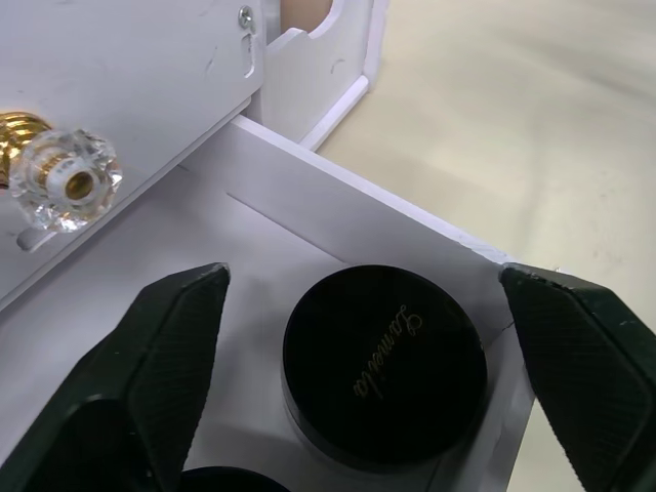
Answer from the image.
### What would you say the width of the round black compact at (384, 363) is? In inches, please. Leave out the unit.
1.7

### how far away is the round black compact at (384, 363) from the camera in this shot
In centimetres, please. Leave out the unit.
8.5

